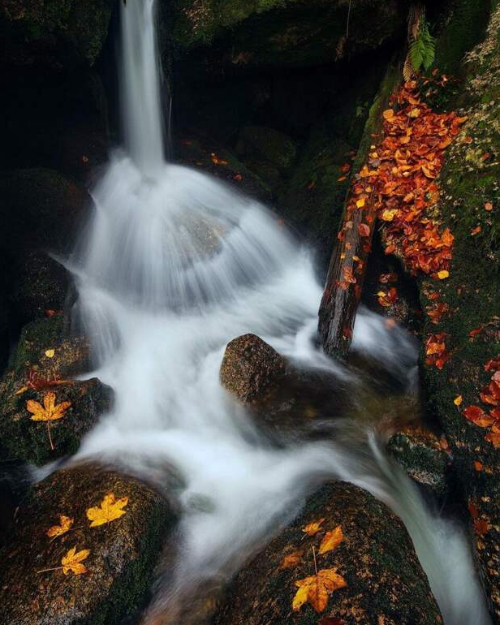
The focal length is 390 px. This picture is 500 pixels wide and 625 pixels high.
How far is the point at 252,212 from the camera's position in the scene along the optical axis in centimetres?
707

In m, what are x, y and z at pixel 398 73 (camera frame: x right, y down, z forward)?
(2.35, -3.78, 6.23)

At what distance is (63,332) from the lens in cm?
467

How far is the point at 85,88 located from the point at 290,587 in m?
7.10

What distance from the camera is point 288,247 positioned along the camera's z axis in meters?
6.73

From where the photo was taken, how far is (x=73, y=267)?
5.67 m

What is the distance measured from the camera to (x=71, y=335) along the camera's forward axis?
15.5 ft

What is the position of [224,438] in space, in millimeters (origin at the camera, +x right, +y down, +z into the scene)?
(-263, 1299, 4060)

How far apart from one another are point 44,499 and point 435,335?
3.76 m

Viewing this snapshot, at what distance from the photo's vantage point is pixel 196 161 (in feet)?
25.3

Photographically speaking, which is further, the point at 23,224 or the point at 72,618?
the point at 23,224

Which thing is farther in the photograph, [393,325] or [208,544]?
[393,325]

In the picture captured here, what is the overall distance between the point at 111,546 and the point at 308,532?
4.12 ft

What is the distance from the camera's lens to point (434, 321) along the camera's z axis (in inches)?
160

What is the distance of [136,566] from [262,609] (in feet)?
3.00

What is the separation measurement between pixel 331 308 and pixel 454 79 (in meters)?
3.81

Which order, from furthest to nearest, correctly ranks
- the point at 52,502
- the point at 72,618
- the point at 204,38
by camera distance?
the point at 204,38
the point at 52,502
the point at 72,618

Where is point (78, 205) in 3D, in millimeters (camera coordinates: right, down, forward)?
(-2628, -1635, 6033)

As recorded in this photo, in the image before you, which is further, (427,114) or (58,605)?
(427,114)

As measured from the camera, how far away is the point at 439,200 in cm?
462

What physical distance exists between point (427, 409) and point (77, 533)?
10.6 ft

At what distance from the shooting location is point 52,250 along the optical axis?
18.2ft

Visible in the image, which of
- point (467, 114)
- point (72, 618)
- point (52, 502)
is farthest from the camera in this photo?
point (467, 114)
